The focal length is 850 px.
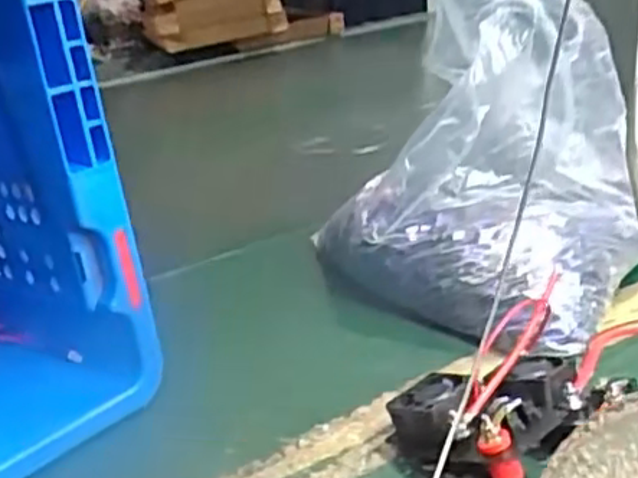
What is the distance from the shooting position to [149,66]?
164.7 centimetres

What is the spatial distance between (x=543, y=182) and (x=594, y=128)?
0.185 feet

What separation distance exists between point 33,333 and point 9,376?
0.035 metres

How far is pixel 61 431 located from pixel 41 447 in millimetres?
15

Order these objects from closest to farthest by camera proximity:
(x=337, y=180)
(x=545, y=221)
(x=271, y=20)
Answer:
(x=545, y=221) → (x=337, y=180) → (x=271, y=20)

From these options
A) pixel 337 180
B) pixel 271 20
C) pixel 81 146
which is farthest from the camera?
pixel 271 20

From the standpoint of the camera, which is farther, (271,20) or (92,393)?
(271,20)

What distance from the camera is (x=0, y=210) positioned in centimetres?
54.4

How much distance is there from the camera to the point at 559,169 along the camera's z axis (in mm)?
642

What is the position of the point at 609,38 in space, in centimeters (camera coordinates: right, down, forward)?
(20.2, -13.9, 58.9)

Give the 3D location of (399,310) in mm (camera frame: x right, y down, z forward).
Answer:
(58, 51, 608)

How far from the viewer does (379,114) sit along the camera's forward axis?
1.207m

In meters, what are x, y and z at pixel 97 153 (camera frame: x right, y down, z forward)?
(-0.129, -0.050, 0.500)

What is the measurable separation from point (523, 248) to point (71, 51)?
1.010 feet

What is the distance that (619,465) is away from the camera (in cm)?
22.2

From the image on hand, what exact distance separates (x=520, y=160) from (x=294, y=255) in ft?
0.690

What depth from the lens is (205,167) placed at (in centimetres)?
130.1

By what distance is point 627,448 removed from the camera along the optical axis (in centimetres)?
21.7

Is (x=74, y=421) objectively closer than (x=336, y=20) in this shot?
Yes

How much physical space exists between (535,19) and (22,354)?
0.411 metres

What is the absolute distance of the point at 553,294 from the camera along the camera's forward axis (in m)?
0.526

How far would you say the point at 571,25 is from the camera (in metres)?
0.583

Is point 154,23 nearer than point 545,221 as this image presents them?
No
